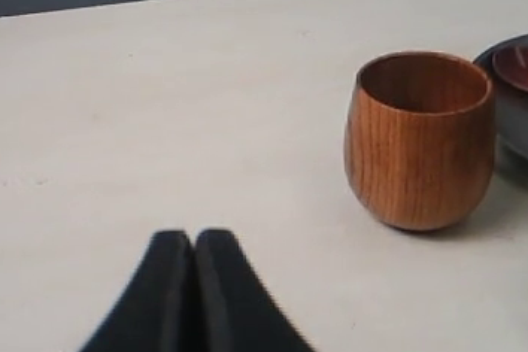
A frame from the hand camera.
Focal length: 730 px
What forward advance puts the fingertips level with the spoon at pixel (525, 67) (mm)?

Still 363 mm.

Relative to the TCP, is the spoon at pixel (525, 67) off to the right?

yes

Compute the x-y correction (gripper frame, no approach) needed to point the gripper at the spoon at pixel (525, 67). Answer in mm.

It's 224 mm to the right and 86 mm down in the gripper's frame.

